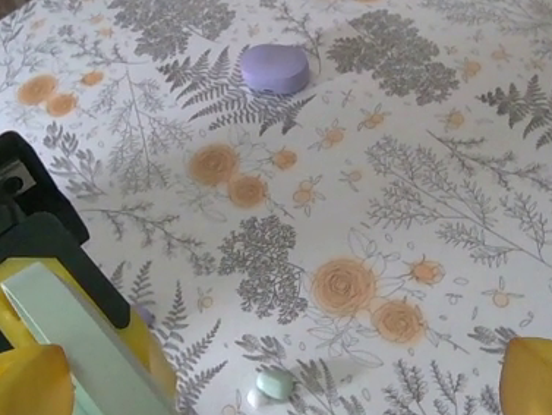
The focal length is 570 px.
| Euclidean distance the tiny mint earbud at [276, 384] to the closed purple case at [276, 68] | 10 inches |
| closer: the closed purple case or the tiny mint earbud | The tiny mint earbud |
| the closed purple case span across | 2 inches |
